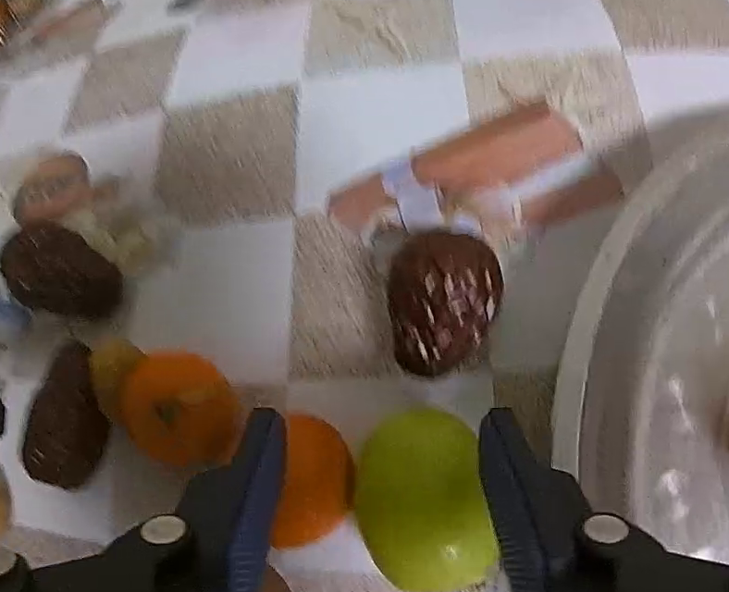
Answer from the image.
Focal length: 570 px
distance camera to the point at (34, 328) - 22 cm
the point at (287, 328)/the point at (124, 194) closer to camera - the point at (287, 328)
the point at (145, 443) or the point at (475, 499) nearer camera - the point at (475, 499)
the point at (413, 148)/the point at (443, 478) farther from lens - the point at (413, 148)
dist the point at (124, 194) to the point at (145, 443) - 12 cm
